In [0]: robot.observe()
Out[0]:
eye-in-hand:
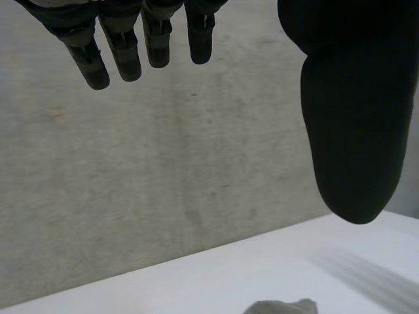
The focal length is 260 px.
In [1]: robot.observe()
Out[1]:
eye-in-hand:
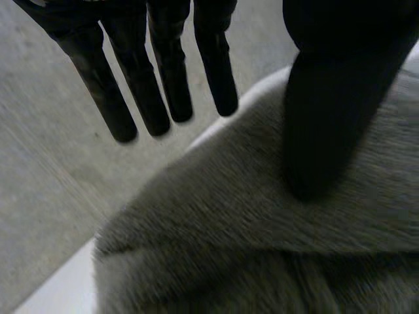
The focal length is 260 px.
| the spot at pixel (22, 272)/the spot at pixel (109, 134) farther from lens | The spot at pixel (109, 134) |
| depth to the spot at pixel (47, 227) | 17.9 inches |
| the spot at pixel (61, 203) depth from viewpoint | 18.7 inches |
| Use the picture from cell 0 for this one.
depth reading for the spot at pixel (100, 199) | 24.1 inches |
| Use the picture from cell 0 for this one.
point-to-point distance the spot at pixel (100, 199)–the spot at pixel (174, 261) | 9.8 inches |
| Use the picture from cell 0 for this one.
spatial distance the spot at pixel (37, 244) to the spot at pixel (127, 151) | 11.3 inches |
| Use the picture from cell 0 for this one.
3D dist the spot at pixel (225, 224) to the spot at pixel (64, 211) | 16.2 inches |
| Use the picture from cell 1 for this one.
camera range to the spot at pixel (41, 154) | 18.3 inches |
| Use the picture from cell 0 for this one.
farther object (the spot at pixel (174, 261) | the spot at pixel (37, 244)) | The spot at pixel (174, 261) |
